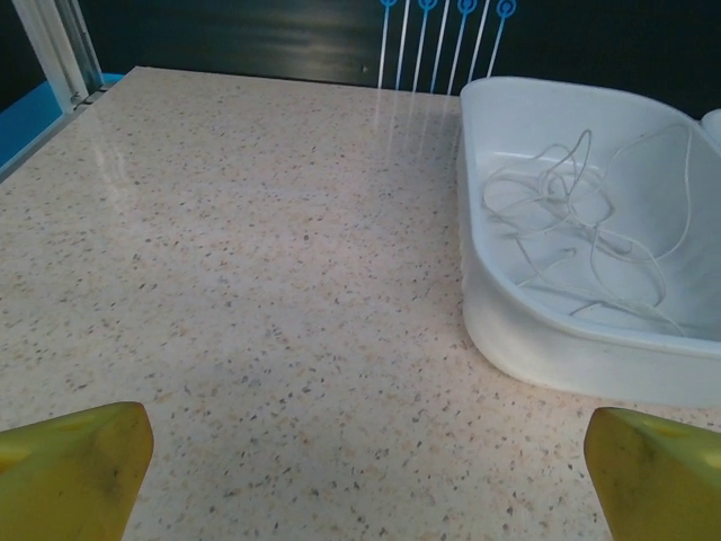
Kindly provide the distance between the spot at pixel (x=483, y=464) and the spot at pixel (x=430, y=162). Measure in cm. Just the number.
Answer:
24.5
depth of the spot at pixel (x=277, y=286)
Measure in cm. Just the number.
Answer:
25.5
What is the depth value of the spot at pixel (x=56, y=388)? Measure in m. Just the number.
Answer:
0.201
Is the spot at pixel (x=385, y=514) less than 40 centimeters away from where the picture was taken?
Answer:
Yes.
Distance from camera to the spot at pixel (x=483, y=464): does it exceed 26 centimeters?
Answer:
No.
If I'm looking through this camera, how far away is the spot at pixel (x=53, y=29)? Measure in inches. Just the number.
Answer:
16.4
